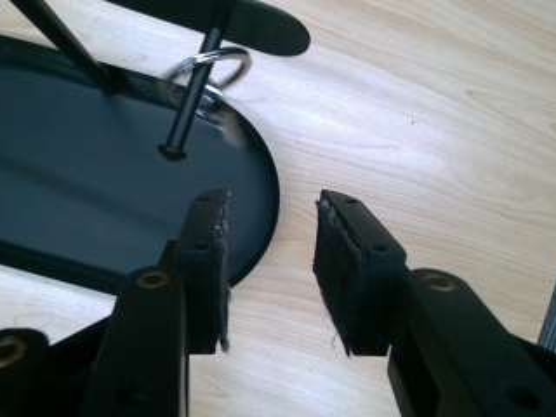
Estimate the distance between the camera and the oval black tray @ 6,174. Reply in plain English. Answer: The oval black tray @ 6,174 has a depth from the camera of 0.269 m.
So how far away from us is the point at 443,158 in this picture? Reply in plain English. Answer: Looking through the camera, the point at 443,158 is about 0.317 m away.
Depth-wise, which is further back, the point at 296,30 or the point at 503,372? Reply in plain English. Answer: Measured from the camera, the farther of the point at 296,30 and the point at 503,372 is the point at 296,30.
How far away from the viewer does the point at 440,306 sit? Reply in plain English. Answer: The camera is separated from the point at 440,306 by 0.066 m.
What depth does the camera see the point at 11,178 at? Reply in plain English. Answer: Along the camera's viewing axis, the point at 11,178 is 0.270 m out.
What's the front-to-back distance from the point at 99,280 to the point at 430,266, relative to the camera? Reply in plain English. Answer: Seen from the camera, the point at 430,266 lies further off than the point at 99,280 by about 0.043 m.
